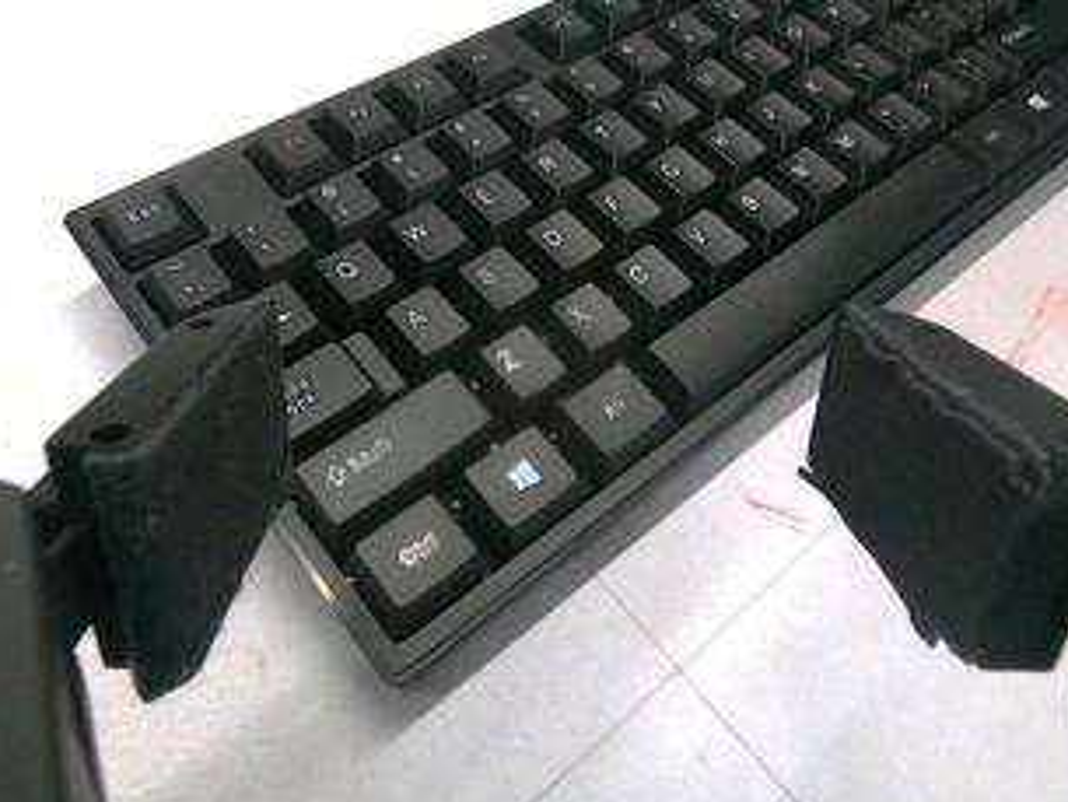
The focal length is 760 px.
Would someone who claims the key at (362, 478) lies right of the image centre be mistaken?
Yes.
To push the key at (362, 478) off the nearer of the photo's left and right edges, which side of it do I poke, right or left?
Right.
